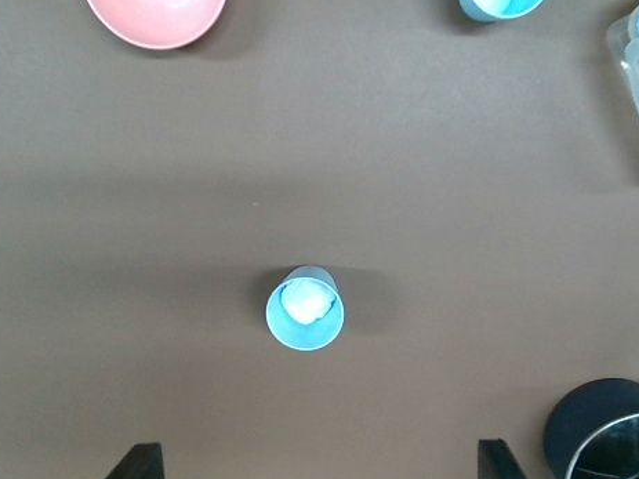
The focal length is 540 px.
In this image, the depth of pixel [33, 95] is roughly 571 mm.
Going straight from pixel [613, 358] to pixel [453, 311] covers 202 mm.
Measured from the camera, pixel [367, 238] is 586 mm away.
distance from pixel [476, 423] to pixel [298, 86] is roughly 442 mm
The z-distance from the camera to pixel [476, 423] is 631 mm.
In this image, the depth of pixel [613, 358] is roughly 601 mm.
